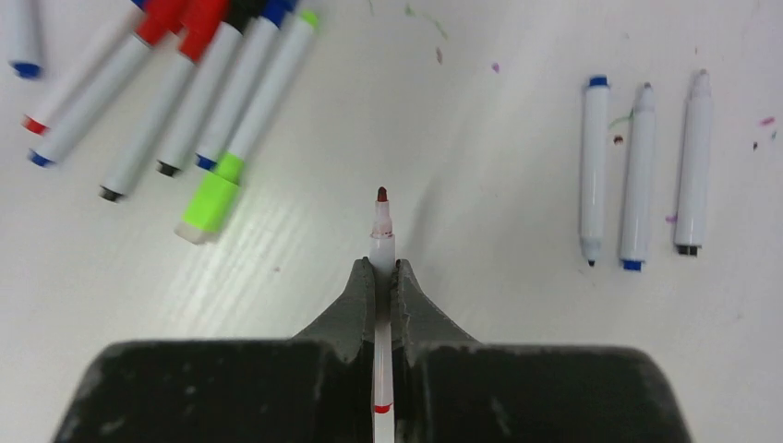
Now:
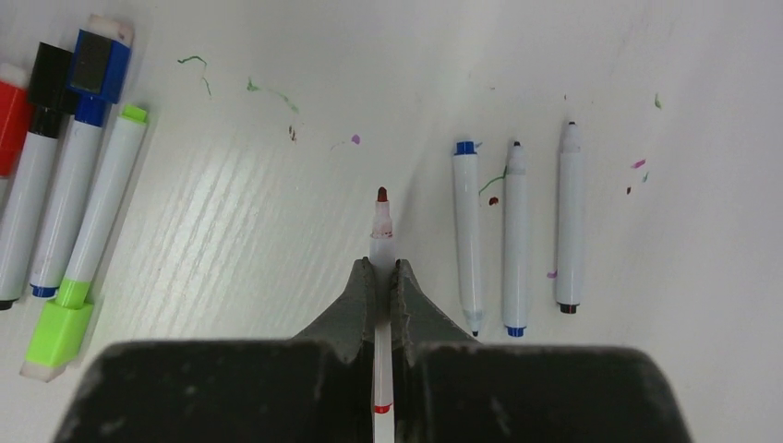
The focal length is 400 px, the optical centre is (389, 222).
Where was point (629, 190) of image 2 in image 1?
[755, 145]
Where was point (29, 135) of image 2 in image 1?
[221, 24]
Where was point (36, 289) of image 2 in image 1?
[201, 160]
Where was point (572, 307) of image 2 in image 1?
[692, 249]
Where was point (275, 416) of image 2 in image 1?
on the gripper
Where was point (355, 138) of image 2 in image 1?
[494, 66]
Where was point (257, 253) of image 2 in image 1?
[393, 158]
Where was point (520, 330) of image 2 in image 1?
[637, 264]
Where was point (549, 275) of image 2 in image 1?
[668, 219]
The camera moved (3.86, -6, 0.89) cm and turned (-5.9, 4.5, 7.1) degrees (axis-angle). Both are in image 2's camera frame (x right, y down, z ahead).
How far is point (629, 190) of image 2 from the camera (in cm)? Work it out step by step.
Same point in image 1: (755, 145)
Lens distortion: small
With the camera's turn undone = (755, 145) rotated by (5.9, -4.5, -7.1) degrees = (697, 66)
Disparity in y = 66 − 190 = -124 px
Pixels from centre = 66 − 222 = -156 px
Depth = (focal length × move down − pixels from centre × move ahead) ÷ disparity = (400 × (-6) − (-156) × 0.89) ÷ (-124) = (-2400 − (-138.84)) ÷ (-124) = -2261.16 ÷ (-124) = 18.2 cm
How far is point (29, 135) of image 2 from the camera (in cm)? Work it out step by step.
Same point in image 1: (221, 24)
Lens distortion: small
With the camera's turn undone = (221, 24) rotated by (5.9, -4.5, -7.1) degrees = (143, -13)
Disparity in y = -13 − 135 = -148 px
Pixels from centre = -13 − 222 = -235 px
Depth = (focal length × move down − pixels from centre × move ahead) ÷ disparity = (400 × (-6) − (-235) × 0.89) ÷ (-148) = (-2400 − (-209.15)) ÷ (-148) = -2190.85 ÷ (-148) = 14.8 cm
